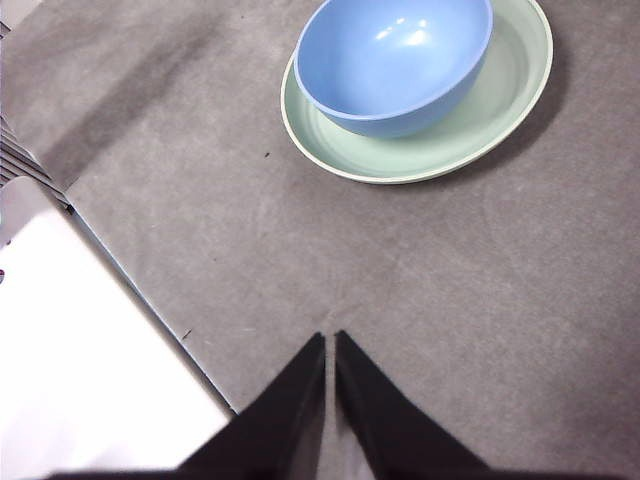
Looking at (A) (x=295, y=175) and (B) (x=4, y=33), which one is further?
(B) (x=4, y=33)

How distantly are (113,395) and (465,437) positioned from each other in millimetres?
245

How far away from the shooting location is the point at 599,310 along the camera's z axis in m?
0.254

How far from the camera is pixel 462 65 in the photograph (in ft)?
1.090

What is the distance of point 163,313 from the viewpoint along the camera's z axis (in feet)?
1.137

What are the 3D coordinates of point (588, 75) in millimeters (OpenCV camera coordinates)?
(181, -114, 315)

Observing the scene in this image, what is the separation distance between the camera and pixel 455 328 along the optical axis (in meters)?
0.274

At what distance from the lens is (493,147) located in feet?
0.950

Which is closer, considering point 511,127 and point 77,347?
point 511,127

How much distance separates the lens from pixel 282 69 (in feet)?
1.362

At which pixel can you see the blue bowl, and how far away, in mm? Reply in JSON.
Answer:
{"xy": [396, 62], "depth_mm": 367}

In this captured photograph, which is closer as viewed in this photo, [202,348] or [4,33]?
[202,348]

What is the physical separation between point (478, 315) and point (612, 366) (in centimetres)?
7.2

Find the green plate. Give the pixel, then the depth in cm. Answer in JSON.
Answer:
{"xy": [511, 94], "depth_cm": 31.5}

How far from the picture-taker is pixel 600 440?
23.1cm

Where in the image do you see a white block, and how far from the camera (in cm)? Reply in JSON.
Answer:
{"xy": [81, 360], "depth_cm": 35.1}

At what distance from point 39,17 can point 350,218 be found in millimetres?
564

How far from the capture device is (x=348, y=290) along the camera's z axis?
30.7 cm

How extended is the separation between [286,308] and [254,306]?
2.5 centimetres

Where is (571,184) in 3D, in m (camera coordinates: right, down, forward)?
(0.154, -0.034, 0.287)
